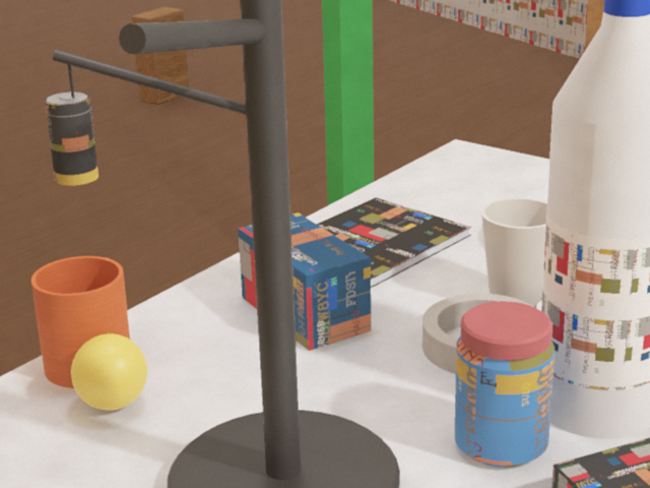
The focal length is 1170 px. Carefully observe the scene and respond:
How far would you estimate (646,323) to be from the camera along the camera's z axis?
0.80 m

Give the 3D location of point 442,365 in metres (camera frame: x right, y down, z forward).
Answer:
(0.093, 0.096, 0.928)

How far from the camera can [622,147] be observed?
0.75m

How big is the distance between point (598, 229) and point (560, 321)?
0.08 metres

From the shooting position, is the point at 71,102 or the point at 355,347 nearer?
the point at 71,102

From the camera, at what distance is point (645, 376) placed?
0.82m

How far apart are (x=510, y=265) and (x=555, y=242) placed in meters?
0.18

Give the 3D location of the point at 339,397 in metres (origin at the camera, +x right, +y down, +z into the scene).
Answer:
(0.011, 0.117, 0.895)

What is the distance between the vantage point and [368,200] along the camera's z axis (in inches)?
48.44

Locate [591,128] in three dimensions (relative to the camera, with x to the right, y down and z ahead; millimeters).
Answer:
(170, -74, 749)

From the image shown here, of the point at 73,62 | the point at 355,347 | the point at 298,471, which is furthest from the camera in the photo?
the point at 355,347

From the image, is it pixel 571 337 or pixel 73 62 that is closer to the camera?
pixel 73 62

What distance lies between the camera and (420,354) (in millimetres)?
952

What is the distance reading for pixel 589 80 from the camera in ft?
2.47

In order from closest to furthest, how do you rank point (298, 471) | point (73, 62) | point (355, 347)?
1. point (73, 62)
2. point (298, 471)
3. point (355, 347)

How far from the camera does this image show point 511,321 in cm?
78.8

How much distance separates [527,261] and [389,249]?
0.17m

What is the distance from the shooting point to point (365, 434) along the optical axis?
0.82 metres

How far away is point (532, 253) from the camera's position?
97.8cm

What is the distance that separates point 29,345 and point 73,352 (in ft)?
5.62

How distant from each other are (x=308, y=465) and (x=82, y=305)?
8.77 inches
